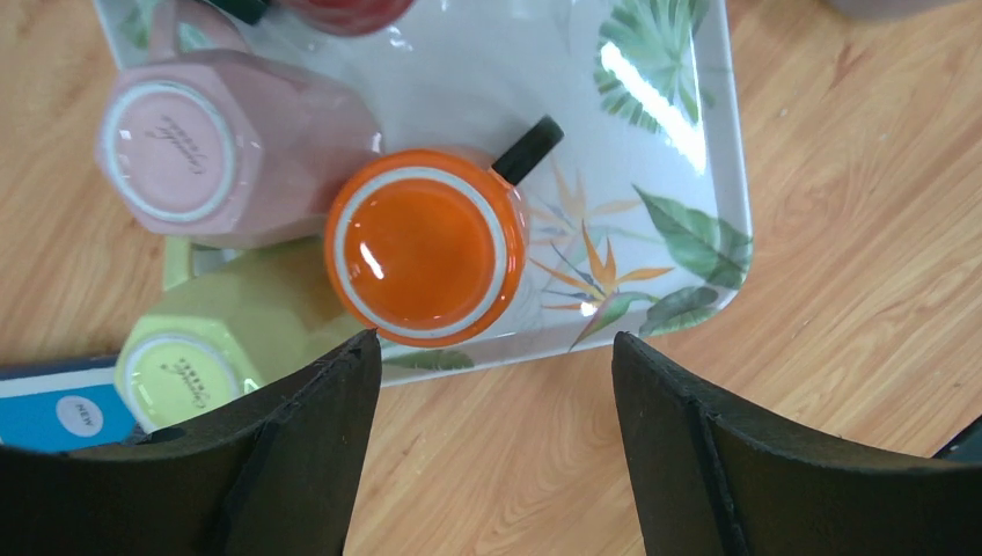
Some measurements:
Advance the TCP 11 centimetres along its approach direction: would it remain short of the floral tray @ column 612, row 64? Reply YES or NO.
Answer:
YES
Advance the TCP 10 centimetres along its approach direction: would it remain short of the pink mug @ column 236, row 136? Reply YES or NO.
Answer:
NO
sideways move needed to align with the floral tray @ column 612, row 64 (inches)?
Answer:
2.3 to the right
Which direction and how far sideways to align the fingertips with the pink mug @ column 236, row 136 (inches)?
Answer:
3.5 to the left
